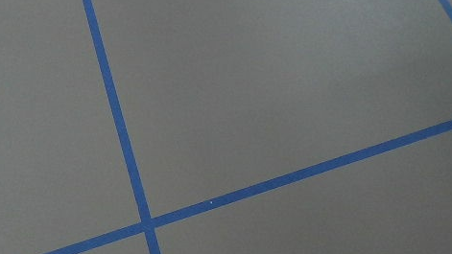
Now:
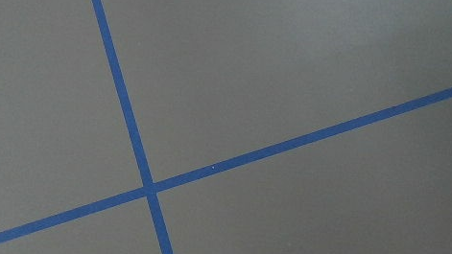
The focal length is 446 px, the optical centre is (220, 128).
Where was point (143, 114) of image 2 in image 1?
[141, 147]
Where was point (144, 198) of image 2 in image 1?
[142, 234]
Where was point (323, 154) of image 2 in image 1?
[322, 189]
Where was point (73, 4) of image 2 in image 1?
[72, 33]
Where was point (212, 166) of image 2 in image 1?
[210, 201]
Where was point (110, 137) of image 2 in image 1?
[109, 171]
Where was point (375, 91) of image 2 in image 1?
[375, 124]
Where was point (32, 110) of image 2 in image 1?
[30, 143]
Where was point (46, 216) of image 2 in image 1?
[44, 252]
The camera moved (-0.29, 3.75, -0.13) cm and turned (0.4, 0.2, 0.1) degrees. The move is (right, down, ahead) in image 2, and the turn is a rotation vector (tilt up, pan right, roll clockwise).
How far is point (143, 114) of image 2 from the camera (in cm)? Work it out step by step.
Match in image 1: (141, 147)
Lens distortion: small
Corrected for the turn = (141, 147) rotated by (-0.4, -0.2, -0.1) degrees = (139, 150)
Disparity in y = 150 - 114 = 36 px
Pixels from centre = 150 - 128 = 22 px
Depth = (focal length × move down - pixels from centre × move ahead) / disparity = (446 × 3.75 - 22 × (-0.13)) / 36 = (1672.5 - (-2.86)) / 36 = 1675.36 / 36 = 46.5 cm
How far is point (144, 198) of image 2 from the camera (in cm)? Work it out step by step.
Match in image 1: (142, 234)
Lens distortion: small
Corrected for the turn = (142, 234) rotated by (-0.4, -0.2, -0.1) degrees = (140, 237)
Disparity in y = 237 - 198 = 39 px
Pixels from centre = 237 - 128 = 109 px
Depth = (focal length × move down - pixels from centre × move ahead) / disparity = (446 × 3.75 - 109 × (-0.13)) / 39 = (1672.5 - (-14.17)) / 39 = 1686.67 / 39 = 43.2 cm
